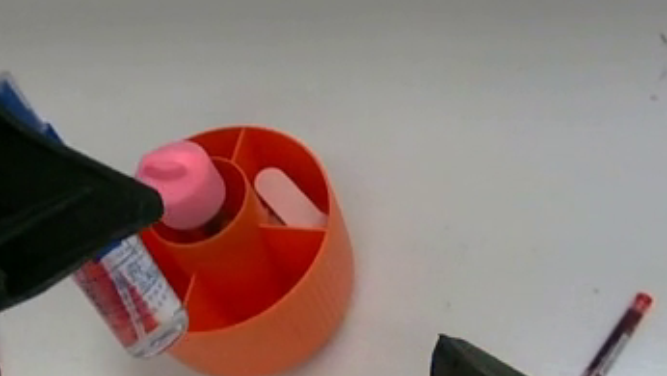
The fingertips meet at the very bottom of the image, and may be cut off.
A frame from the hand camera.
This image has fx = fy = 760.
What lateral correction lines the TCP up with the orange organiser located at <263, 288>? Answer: 21 mm right
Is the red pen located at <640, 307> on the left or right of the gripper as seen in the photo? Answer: right
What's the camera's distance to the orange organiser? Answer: 466 mm
